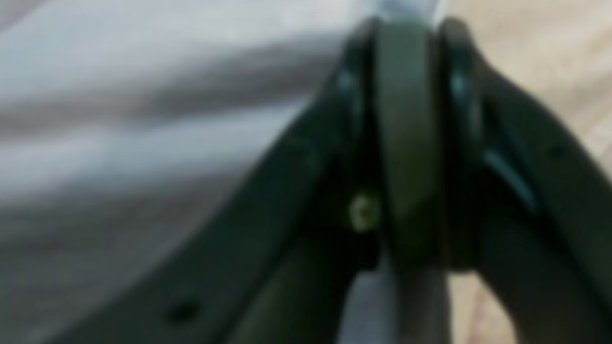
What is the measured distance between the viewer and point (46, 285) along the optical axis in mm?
158

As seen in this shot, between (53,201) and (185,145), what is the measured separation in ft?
0.104

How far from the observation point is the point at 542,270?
0.072m

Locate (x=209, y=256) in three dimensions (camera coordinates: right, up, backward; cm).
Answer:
(-1.0, -0.9, -7.0)

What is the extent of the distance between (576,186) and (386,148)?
3.3 centimetres

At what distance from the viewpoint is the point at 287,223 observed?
74mm

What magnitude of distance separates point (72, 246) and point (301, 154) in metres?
0.090

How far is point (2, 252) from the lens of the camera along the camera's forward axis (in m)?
0.158

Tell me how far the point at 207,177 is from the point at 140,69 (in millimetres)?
31

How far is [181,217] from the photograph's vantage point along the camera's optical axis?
15.1 centimetres

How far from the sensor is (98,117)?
0.512 feet

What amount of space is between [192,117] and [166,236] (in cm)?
2.8

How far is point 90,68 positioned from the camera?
0.507 ft

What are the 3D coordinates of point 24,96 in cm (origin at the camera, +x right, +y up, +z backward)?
(-6.5, 1.9, -15.7)

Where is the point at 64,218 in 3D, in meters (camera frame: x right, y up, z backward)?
(-0.054, -0.010, -0.154)

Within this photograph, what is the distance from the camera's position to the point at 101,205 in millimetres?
153

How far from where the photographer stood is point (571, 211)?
0.068 meters
